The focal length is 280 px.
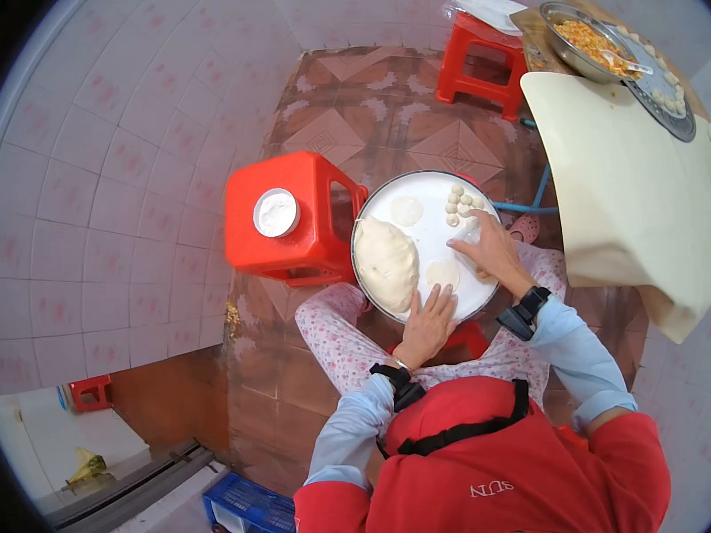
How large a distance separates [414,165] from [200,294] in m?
1.058

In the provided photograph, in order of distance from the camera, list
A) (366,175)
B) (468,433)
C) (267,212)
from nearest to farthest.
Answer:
(468,433), (267,212), (366,175)

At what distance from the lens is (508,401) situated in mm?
357

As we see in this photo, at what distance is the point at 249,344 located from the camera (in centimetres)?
120.9

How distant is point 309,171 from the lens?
0.654 metres

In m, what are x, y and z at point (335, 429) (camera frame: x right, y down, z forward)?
(-0.033, 0.237, 0.348)

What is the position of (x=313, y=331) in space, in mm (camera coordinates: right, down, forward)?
(-95, 143, 594)

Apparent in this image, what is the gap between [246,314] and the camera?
1.217 m

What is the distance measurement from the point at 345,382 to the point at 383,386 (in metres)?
0.152

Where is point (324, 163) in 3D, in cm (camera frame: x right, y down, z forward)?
(-8.9, -28.1, 71.0)

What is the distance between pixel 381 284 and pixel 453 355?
0.762m

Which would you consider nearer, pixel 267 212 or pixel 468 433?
pixel 468 433

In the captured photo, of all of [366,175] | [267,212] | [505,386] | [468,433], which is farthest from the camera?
[366,175]

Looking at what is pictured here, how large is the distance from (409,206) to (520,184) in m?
0.750

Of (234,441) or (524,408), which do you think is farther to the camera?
(234,441)

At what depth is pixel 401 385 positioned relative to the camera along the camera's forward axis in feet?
1.410

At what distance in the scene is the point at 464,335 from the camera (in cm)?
85.9

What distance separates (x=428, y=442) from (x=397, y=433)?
0.084m

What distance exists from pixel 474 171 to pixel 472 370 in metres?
0.850

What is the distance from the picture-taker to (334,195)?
1.156 metres

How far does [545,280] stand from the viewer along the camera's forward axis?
1.635ft

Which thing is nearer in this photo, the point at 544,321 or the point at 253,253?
the point at 544,321

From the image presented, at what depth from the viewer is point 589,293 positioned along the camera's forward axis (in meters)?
0.906
